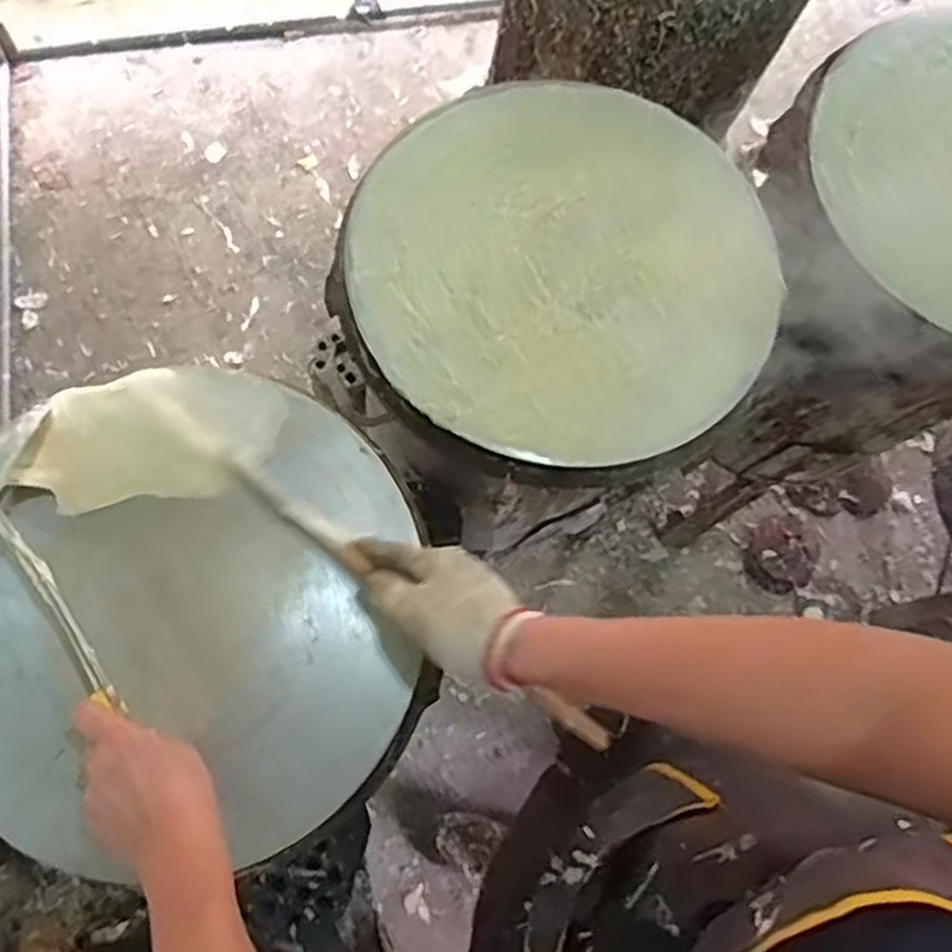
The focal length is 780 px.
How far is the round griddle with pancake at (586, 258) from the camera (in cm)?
70.7
